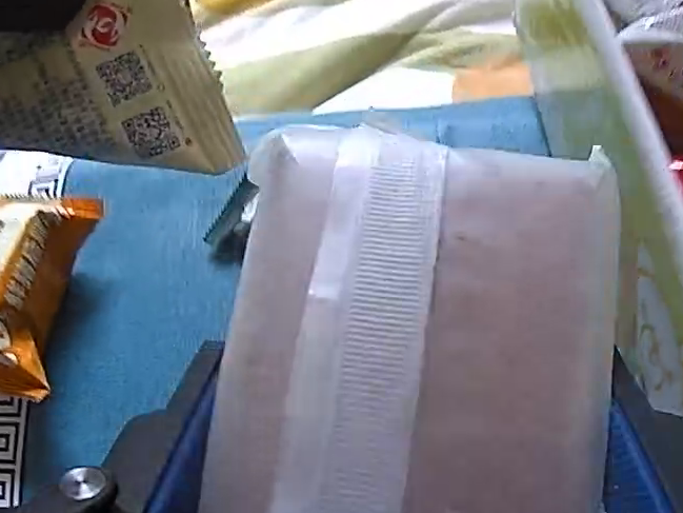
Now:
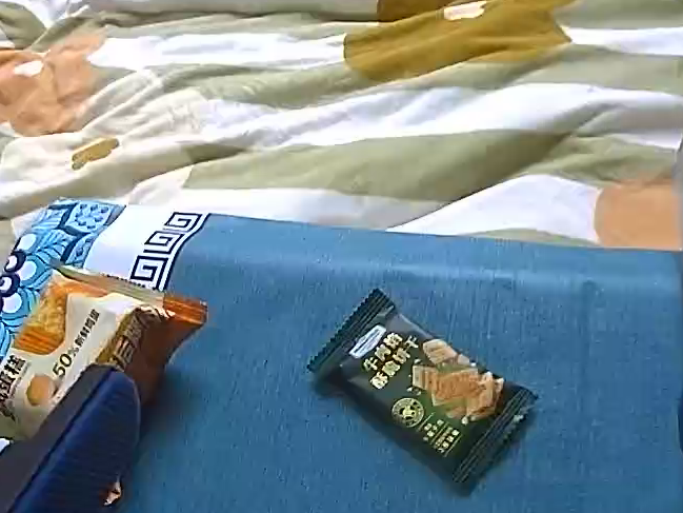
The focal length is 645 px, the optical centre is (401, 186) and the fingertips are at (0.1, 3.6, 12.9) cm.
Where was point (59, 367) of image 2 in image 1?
out of view
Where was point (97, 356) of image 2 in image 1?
[7, 259]
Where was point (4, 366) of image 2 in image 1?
out of view
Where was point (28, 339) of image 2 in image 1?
out of view
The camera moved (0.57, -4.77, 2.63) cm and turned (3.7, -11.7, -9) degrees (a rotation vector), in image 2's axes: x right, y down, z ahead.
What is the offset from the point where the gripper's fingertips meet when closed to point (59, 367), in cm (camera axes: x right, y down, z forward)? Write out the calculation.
In image 1: out of view, so can't triangulate
Estimated depth ≈ 24.3 cm
Right of the camera ≈ -14.8 cm
Down from the camera ≈ 7.8 cm
From the fingertips = (right, down, depth) − fingertips = (-14.8, 7.8, 24.3) − (0.1, 3.6, 12.9) = (-14.9, 4.2, 11.4) cm
Between the fingers? no
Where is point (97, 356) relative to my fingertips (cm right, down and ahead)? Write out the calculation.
In image 1: (7, 259)
Lens distortion: too large to triangulate
Estimated depth ≈ 24.7 cm
Right of the camera ≈ -13.0 cm
Down from the camera ≈ 7.3 cm
From the fingertips = (right, down, depth) − fingertips = (-13.0, 7.3, 24.7) − (0.1, 3.6, 12.9) = (-13.1, 3.7, 11.8) cm
Between the fingers? no
